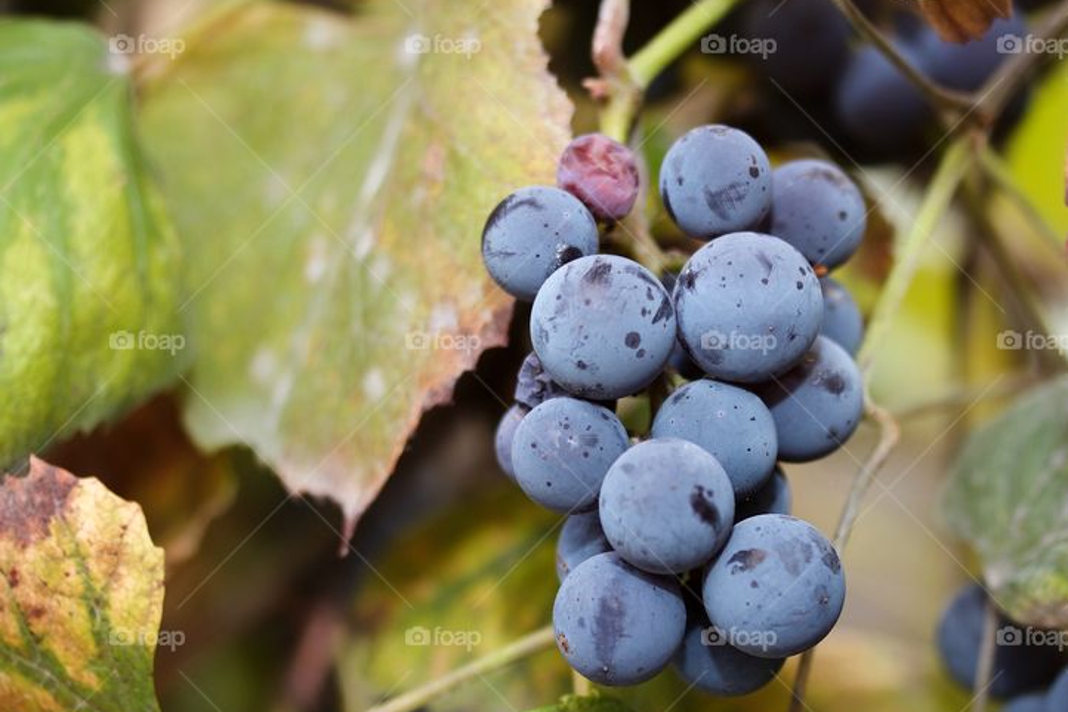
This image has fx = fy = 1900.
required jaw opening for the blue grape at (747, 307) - 0.015 m
